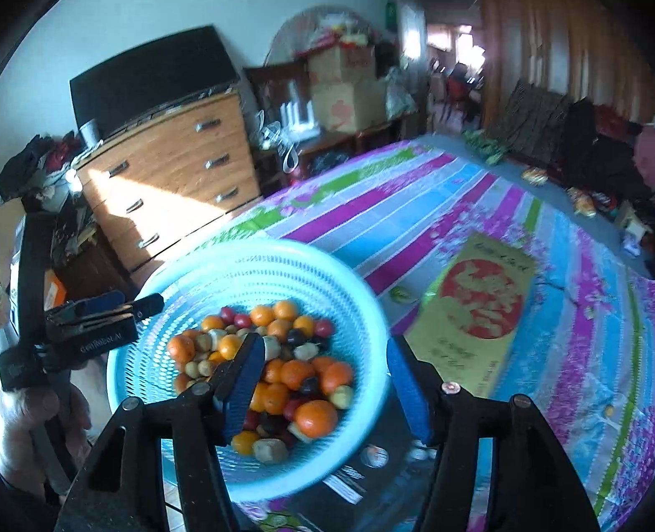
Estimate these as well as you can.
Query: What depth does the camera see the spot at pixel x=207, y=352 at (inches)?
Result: 12.7 inches.
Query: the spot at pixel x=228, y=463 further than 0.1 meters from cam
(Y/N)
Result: Y.
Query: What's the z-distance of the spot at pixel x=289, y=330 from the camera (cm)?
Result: 34.8 centimeters.
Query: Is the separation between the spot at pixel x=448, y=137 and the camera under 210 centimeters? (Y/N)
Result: Y.
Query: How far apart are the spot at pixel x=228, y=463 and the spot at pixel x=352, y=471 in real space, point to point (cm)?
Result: 16.0 centimeters.
